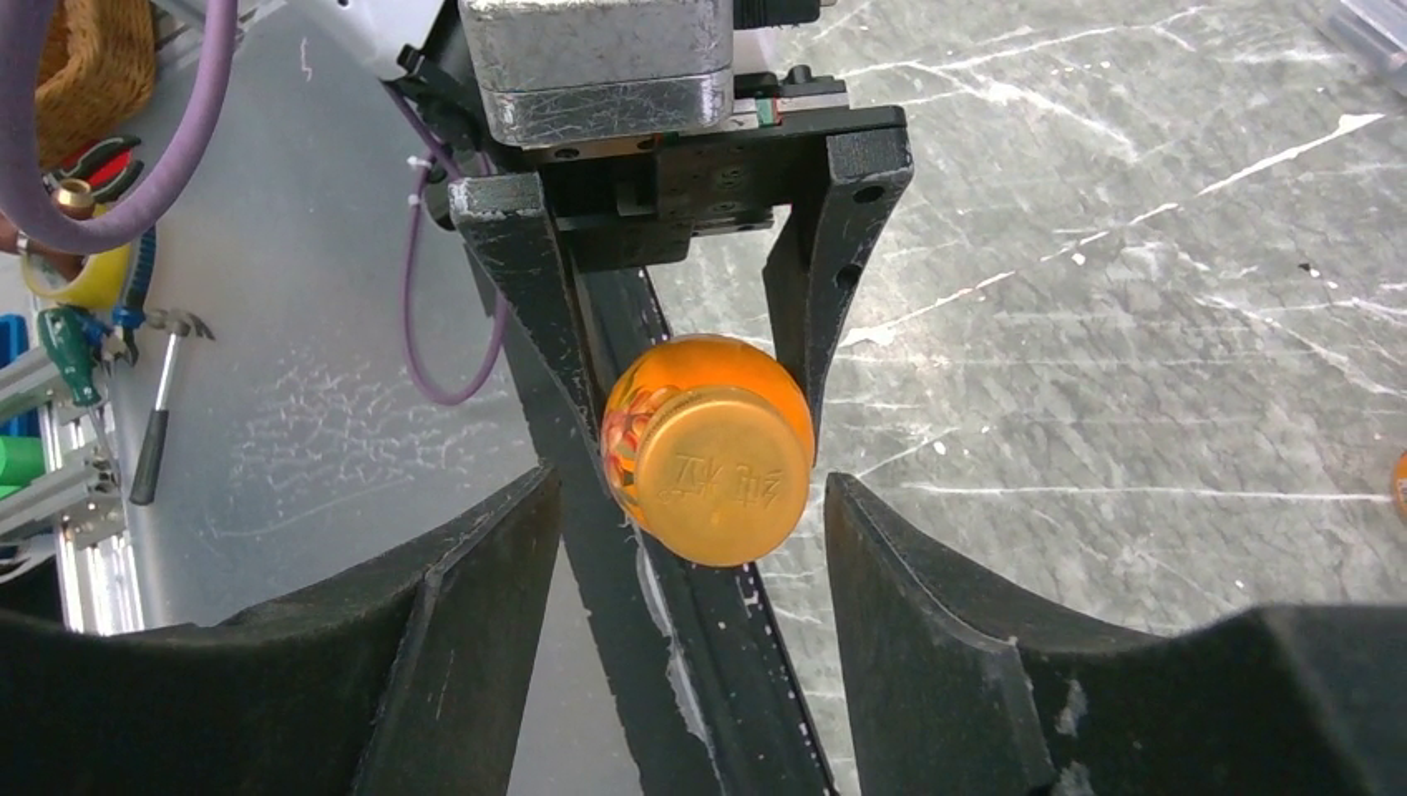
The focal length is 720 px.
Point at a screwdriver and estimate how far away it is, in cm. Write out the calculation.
Pixel: (60, 324)
Edges: (53, 308), (108, 459)
Span in pixels = sqrt((108 - 53)^2 + (459 - 308)^2) = 161 px
Real span ≈ 14.0 cm
Depth = focal length * real span / span in pixels = 720 * 14.0 / 161 = 62.6 cm
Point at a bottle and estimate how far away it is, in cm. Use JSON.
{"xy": [705, 427], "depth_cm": 16.0}
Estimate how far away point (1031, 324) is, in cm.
43.9
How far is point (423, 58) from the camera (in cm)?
39.5
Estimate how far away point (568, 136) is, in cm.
11.9
